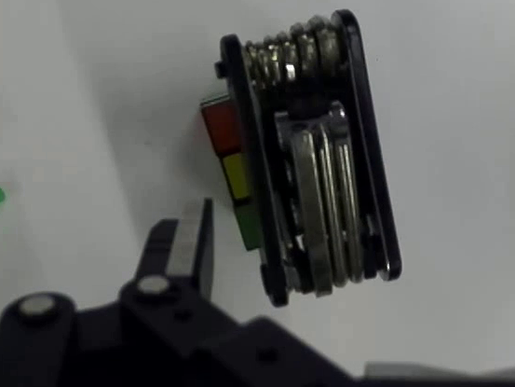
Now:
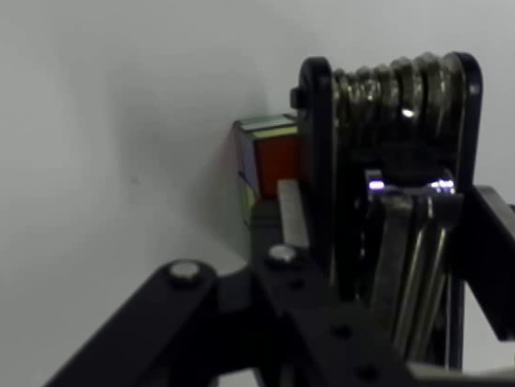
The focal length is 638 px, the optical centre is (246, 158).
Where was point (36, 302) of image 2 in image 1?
[72, 246]
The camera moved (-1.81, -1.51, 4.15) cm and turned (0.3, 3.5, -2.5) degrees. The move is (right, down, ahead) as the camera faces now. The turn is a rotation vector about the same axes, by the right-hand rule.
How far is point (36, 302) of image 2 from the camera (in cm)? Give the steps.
Match in image 1: (72, 246)
Lens distortion: small
Without the rotation = (72, 246) rotated by (-0.3, -3.5, 2.5) degrees = (25, 242)
Parallax in y = 242 − 302 = -60 px
Pixels from centre = 242 − 158 = 84 px
Depth = (focal length × move down − pixels from centre × move ahead) ÷ parallax = (638 × (-1.51) − 84 × 4.15) ÷ (-60) = (-963.38 − 348.6) ÷ (-60) = -1311.98 ÷ (-60) = 21.9 cm
